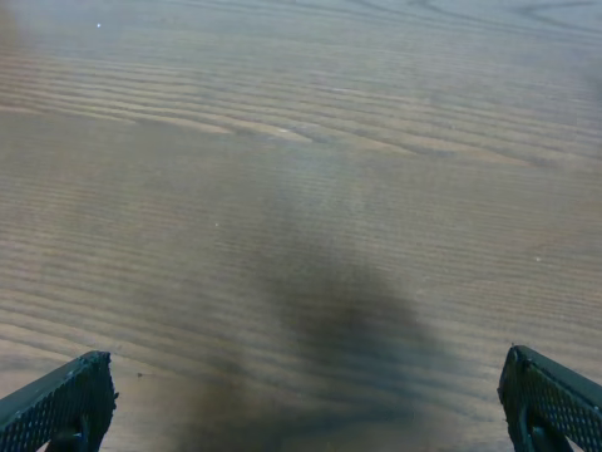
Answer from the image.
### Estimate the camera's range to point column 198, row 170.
28.4 cm

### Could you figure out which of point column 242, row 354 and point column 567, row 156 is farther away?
point column 567, row 156

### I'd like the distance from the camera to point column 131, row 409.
19.0 cm

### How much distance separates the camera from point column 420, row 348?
21.1 cm

